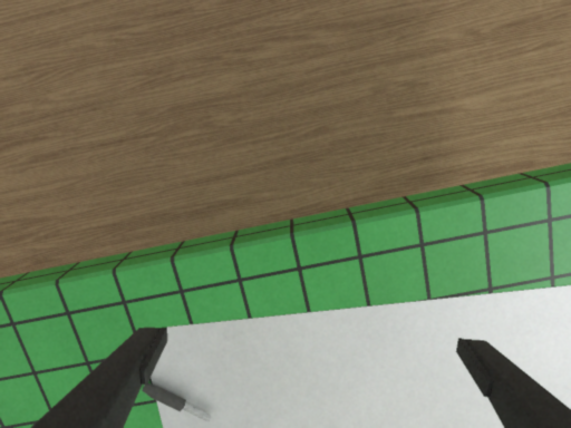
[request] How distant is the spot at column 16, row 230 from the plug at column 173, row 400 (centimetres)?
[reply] about 107.3 cm
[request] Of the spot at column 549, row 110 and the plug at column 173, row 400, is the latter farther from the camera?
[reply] no
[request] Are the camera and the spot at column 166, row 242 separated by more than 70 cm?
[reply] yes
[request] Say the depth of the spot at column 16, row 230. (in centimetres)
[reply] about 111.0 cm
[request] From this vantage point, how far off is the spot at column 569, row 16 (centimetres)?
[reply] about 95.4 cm
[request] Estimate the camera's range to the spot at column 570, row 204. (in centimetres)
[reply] about 21.8 cm
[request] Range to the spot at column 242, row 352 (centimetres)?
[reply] about 24.4 cm
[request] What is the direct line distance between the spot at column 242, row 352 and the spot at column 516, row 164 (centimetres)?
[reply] about 101.7 cm
